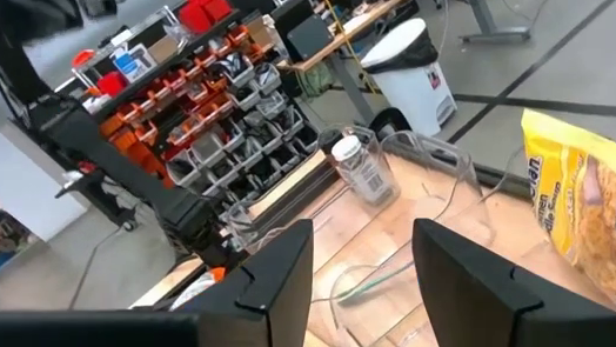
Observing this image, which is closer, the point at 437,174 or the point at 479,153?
the point at 437,174

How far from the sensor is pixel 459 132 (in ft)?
7.218

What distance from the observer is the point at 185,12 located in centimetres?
213.2

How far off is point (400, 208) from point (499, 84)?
2.183 m

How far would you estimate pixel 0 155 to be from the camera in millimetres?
4748

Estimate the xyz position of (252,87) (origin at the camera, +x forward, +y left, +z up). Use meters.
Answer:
(2.238, 0.325, 0.504)

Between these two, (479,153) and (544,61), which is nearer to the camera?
(479,153)

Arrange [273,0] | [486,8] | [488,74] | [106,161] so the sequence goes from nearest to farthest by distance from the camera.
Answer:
[106,161] → [488,74] → [486,8] → [273,0]

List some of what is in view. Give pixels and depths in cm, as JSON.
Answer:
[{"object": "yellow food bag", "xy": [594, 219], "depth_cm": 25.9}]

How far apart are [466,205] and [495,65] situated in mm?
2490

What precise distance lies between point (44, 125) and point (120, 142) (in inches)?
74.51

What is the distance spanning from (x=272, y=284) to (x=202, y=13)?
7.630 feet

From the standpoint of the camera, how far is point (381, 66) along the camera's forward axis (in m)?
2.111

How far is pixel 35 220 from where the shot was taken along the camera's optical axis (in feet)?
16.538

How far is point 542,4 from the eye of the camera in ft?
9.358

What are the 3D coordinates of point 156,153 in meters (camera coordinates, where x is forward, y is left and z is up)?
(2.291, 0.894, 0.120)

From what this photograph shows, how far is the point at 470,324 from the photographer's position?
71 mm

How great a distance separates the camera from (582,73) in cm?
194.0
